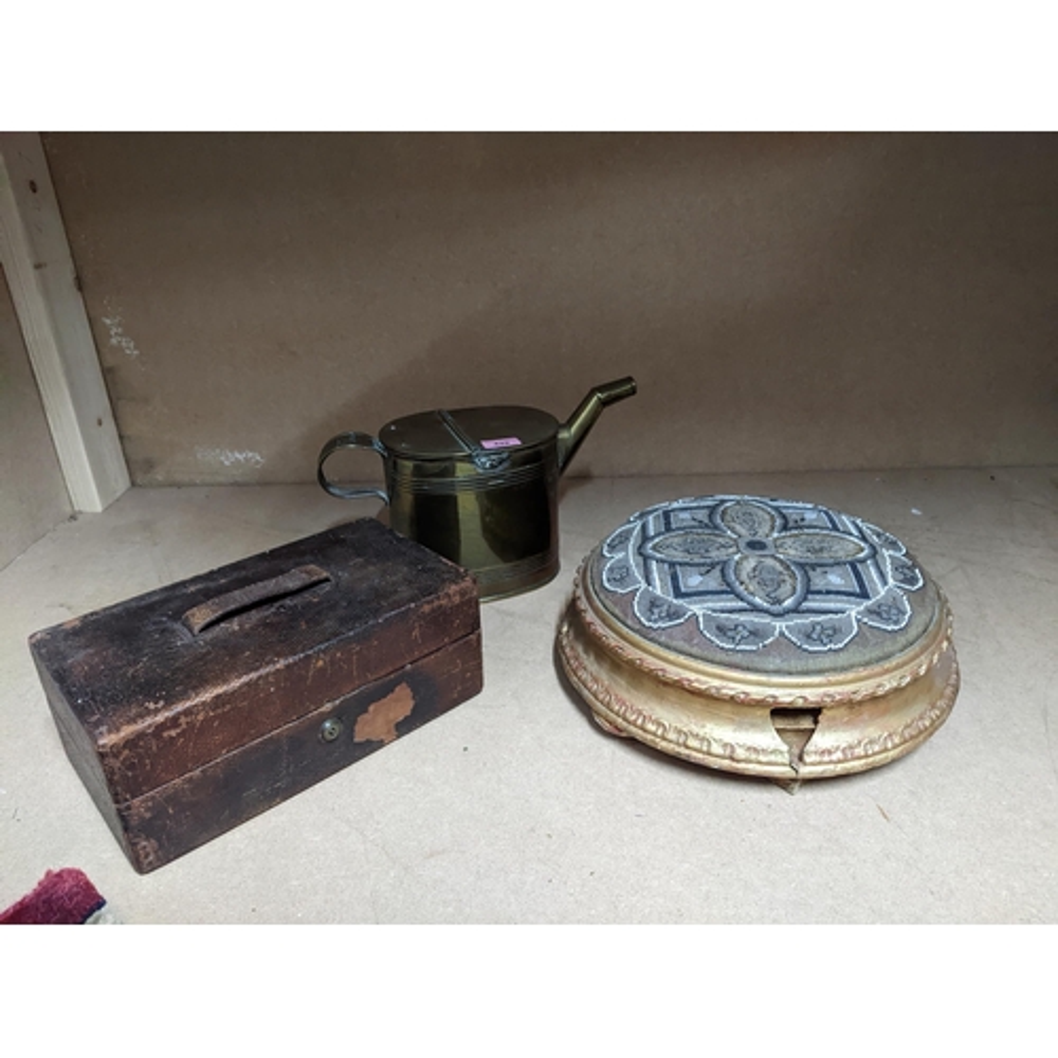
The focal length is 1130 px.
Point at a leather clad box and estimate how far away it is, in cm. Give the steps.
Position in the image: (254, 680)
Edge pixels: (68, 756), (475, 591)
Apparent size = √((475 − 68)² + (756 − 591)²) = 439 px
Actual size ≈ 32.8 cm
Depth = focal length × actual size / apparent size = 1130 × 32.8 / 439 = 84.4 cm
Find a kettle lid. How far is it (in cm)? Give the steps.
Position in the image: (468, 432)
Edge pixels: (379, 439), (557, 424)
Apparent size = √((557 − 379)² + (439 − 424)²) = 179 px
Actual size ≈ 17.2 cm
Depth = focal length × actual size / apparent size = 1130 × 17.2 / 179 = 108.6 cm
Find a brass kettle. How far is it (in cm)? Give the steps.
Position in the image: (481, 485)
Edge pixels: (329, 489), (557, 481)
Apparent size = √((557 − 329)² + (489 − 481)²) = 228 px
Actual size ≈ 21.8 cm
Depth = focal length × actual size / apparent size = 1130 × 21.8 / 228 = 108.0 cm
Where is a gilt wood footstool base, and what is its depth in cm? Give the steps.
Position in the image: (762, 640)
Edge pixels: (568, 610), (957, 669)
Apparent size = √((957 − 568)² + (669 − 610)²) = 393 px
Actual size ≈ 29.6 cm
Depth = focal length × actual size / apparent size = 1130 × 29.6 / 393 = 85.1 cm
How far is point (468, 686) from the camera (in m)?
0.969
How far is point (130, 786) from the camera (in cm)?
77.0
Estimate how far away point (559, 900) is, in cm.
78.1
